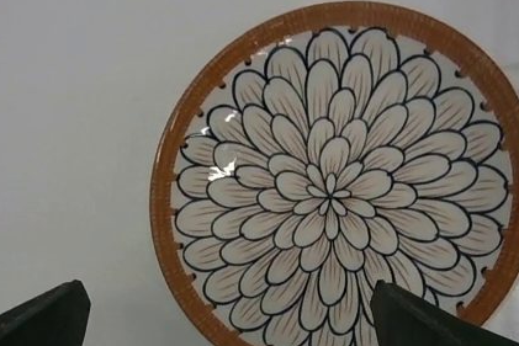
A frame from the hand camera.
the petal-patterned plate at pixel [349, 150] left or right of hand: Right
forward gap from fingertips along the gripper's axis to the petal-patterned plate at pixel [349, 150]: 132mm
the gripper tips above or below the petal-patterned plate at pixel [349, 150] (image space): Below
